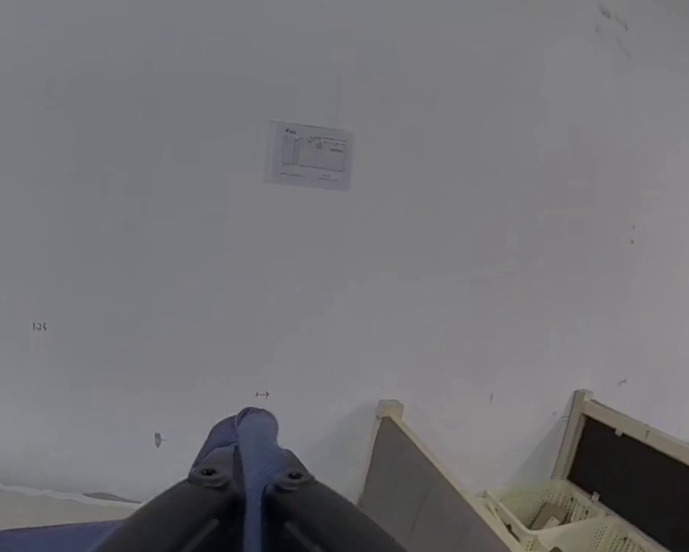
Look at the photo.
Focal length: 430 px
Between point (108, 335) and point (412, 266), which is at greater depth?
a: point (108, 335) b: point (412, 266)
b
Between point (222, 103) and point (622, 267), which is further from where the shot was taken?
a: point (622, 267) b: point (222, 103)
a
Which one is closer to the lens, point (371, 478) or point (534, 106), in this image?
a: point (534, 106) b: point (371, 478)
b
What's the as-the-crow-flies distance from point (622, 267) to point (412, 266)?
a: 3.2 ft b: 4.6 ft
a
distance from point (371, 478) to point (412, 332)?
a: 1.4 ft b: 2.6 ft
a
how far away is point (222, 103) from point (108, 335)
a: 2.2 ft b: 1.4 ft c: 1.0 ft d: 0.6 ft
a
